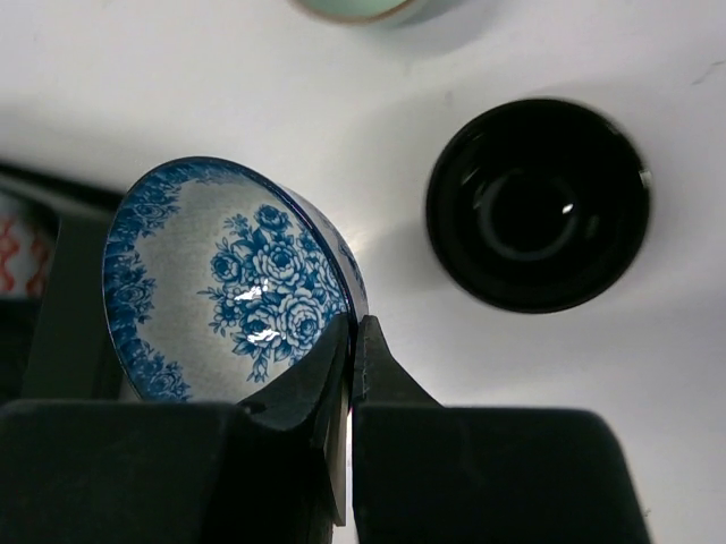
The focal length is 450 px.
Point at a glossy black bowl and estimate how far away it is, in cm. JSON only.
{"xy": [538, 201], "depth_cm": 27.0}
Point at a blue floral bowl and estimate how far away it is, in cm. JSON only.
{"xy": [228, 274], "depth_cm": 19.2}
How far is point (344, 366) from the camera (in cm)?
10.4
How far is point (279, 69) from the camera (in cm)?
33.4
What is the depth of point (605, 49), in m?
0.273
